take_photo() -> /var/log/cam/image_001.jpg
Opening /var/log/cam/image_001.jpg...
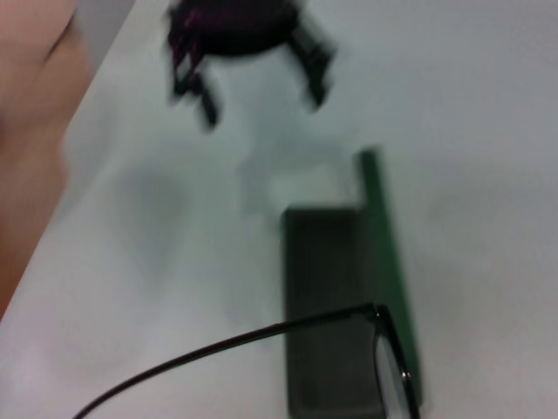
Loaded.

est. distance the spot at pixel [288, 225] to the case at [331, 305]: 8 cm.
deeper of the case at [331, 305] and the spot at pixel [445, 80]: The spot at pixel [445, 80].
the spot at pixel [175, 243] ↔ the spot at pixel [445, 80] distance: 31 cm.
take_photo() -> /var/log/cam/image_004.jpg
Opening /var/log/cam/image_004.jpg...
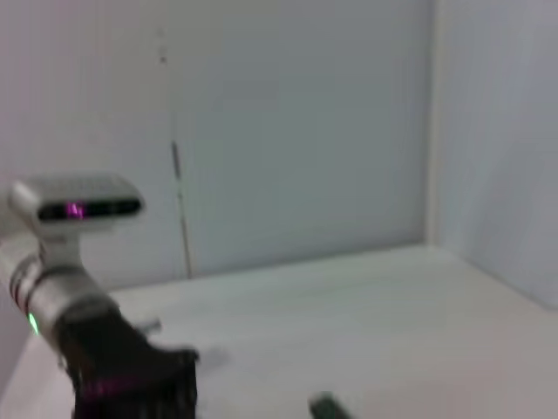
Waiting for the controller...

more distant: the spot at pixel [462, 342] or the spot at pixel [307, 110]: The spot at pixel [307, 110].
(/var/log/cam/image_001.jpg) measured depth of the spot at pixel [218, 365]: 34 cm.
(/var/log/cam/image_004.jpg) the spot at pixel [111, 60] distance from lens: 64 cm.
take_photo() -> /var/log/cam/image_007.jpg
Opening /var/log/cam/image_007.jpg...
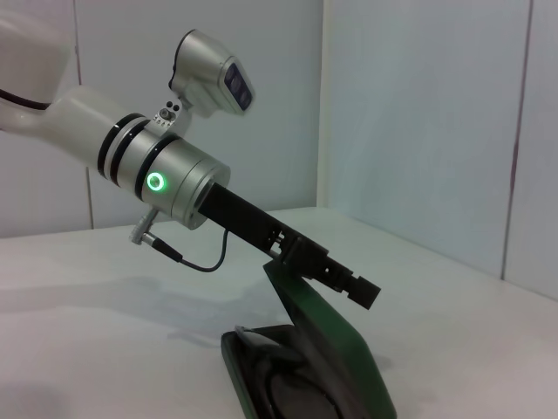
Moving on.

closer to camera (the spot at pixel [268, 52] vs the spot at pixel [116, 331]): The spot at pixel [116, 331].
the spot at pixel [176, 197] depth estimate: 37 cm.
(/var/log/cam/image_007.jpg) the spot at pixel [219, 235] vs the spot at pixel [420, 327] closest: The spot at pixel [420, 327].
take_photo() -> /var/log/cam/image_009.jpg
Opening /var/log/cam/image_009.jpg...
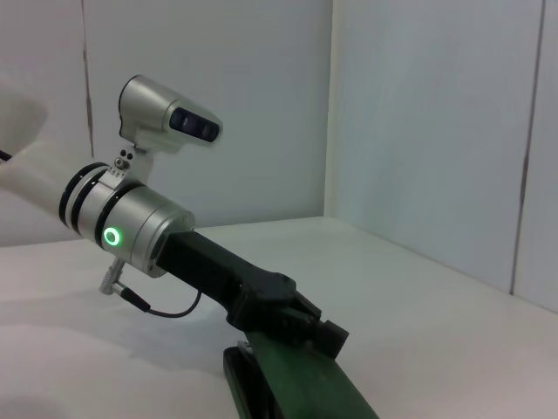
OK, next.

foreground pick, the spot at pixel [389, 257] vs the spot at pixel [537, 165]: The spot at pixel [537, 165].
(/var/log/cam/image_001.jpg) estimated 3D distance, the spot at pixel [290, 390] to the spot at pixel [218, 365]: 5 cm.
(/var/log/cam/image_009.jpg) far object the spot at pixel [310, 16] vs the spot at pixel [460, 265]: The spot at pixel [310, 16].
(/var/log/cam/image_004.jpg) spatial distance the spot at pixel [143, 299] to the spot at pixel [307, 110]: 34 cm.
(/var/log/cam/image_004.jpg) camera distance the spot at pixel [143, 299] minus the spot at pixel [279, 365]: 17 cm.
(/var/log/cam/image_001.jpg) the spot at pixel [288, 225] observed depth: 41 cm.
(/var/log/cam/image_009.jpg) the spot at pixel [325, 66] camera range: 86 cm.
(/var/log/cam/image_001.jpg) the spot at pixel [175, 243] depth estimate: 40 cm.
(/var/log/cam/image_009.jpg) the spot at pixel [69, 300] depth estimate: 56 cm.
